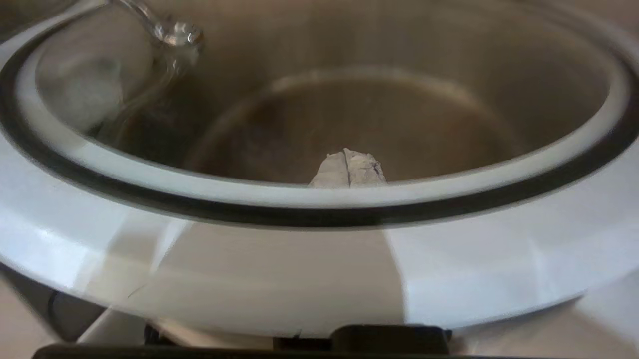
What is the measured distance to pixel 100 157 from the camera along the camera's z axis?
0.320 ft

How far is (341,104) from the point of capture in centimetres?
30.1
